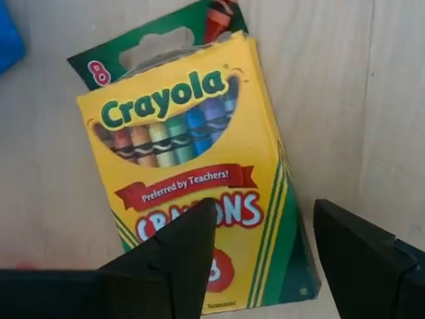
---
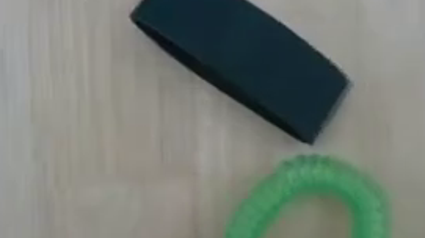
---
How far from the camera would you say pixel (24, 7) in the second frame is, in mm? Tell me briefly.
I'd estimate 154 millimetres.
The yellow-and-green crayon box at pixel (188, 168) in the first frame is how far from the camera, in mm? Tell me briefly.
The yellow-and-green crayon box at pixel (188, 168) in the first frame sits about 107 millimetres away.
